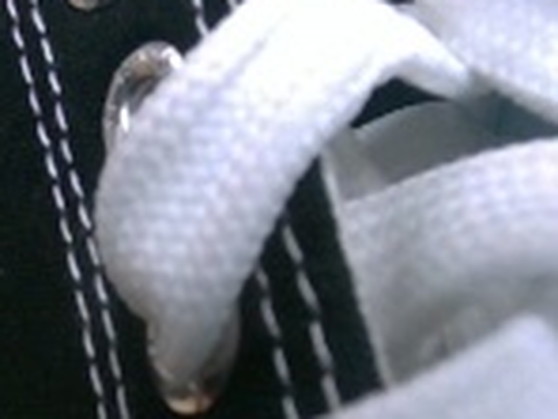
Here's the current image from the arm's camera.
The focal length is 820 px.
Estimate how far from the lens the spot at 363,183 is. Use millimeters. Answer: 63 millimeters
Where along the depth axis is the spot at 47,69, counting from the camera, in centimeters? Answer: 6.8 centimeters
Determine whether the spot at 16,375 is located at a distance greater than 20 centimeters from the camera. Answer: no
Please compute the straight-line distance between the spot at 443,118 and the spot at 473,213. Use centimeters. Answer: 1.2 centimeters
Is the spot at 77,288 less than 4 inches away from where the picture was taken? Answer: yes
